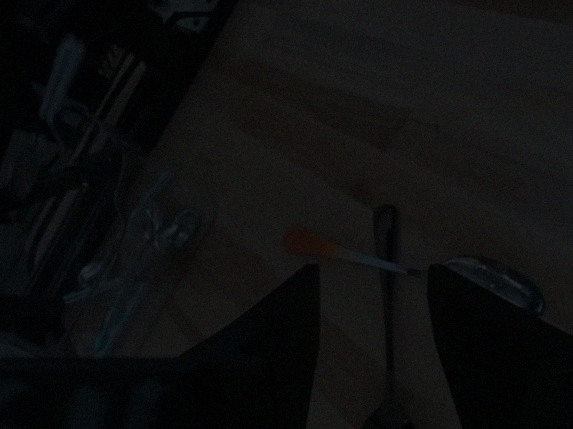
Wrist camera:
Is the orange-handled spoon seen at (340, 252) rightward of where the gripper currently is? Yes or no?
No
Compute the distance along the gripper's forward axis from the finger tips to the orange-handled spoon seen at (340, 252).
About 175 mm
